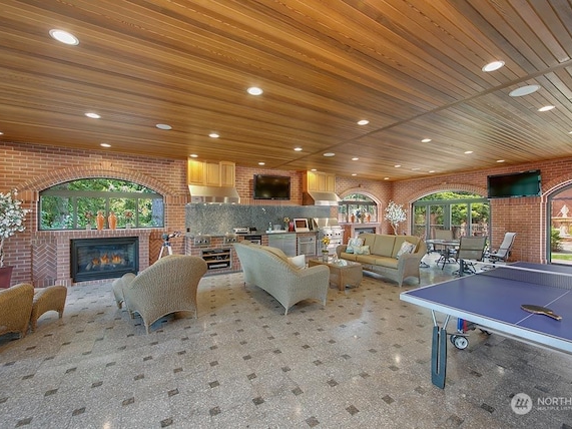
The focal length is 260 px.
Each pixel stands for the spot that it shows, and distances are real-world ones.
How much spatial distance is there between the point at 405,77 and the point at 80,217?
21.8ft

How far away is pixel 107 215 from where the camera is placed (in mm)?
6039

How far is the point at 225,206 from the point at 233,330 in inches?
171

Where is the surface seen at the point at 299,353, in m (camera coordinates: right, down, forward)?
(0.14, 1.48, 2.79)

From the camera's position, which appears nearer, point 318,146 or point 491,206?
point 318,146

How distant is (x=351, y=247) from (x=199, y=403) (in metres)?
5.12

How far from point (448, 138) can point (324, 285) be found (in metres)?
3.43

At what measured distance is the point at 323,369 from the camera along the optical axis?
2.49 metres

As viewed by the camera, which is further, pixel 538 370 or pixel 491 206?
pixel 491 206

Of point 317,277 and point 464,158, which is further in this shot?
point 464,158

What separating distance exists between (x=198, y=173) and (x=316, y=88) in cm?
434

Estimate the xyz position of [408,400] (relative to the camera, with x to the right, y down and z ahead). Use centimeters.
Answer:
(97, 147, 204)

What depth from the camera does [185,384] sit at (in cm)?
232

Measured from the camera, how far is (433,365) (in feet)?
7.24

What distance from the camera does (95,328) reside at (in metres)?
3.49

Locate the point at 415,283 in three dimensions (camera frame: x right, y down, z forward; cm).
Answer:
(276, 146, 547)

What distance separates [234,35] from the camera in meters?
1.99

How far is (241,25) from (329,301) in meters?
3.92

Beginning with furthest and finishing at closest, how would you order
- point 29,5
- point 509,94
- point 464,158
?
point 464,158
point 509,94
point 29,5

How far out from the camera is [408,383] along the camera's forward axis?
7.35ft

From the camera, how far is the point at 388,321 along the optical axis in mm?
3580

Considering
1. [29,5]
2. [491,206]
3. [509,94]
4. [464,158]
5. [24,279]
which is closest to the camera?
[29,5]

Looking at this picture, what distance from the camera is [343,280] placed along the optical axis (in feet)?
16.3
